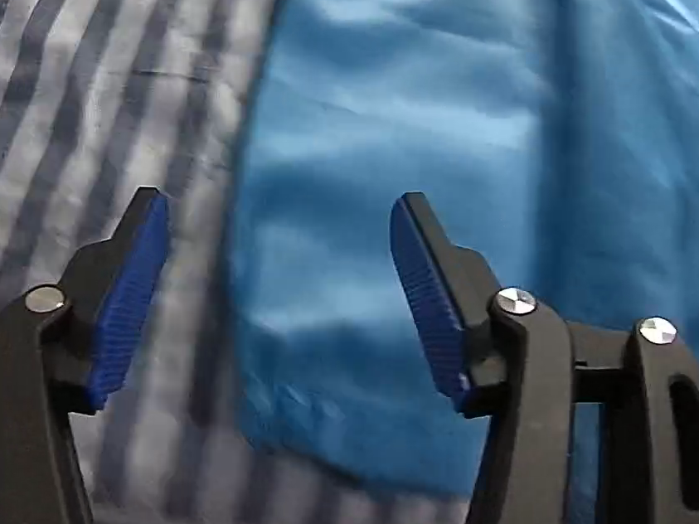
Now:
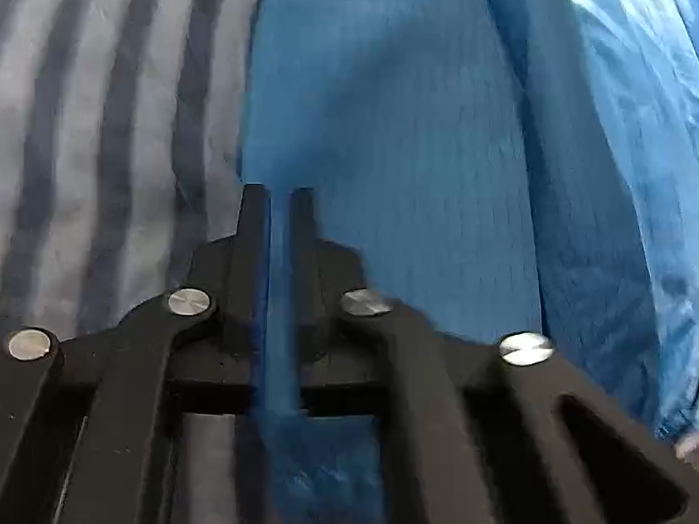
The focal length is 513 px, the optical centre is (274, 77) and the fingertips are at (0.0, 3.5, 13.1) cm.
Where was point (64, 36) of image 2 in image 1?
out of view
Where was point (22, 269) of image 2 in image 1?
[52, 170]
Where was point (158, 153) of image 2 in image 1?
[176, 87]
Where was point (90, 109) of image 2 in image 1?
[126, 52]
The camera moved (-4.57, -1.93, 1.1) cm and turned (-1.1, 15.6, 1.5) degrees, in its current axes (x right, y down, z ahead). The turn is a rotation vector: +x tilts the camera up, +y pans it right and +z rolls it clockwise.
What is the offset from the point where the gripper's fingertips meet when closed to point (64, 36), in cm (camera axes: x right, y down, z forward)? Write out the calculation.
Match in image 1: out of view, so can't triangulate
Depth by eye: about 16.0 cm
Right of the camera: about -7.0 cm
Down from the camera: about -1.4 cm
Offset = (right, down, depth) - fingertips = (-7.0, -1.4, 16.0) - (0.0, 3.5, 13.1) = (-7.0, -4.9, 2.9) cm
Would closing now pinch that exact spot? no
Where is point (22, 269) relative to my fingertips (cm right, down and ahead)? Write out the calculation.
Match in image 1: (52, 170)
Lens distortion: large, but it has little effect on this depth
Corrected for the turn = (52, 170) rotated by (1.1, -15.6, -1.5) degrees = (-137, 184)
Disparity in x = -137 - 22 = -159 px
Pixels from centre = -137 - 274 = -411 px
Depth = (focal length * move right - pixels from centre * move ahead) / disparity = (513 * (-4.57) - (-411) * 1.1) / (-159) = (-2344.41 - (-452.1)) / (-159) = -1892.31 / (-159) = 11.9 cm
Right of the camera: about -6.8 cm
Down from the camera: about 5.2 cm
Offset = (right, down, depth) - fingertips = (-6.8, 5.2, 11.9) - (0.0, 3.5, 13.1) = (-6.8, 1.7, -1.2) cm
Would closing now pinch that exact spot? no
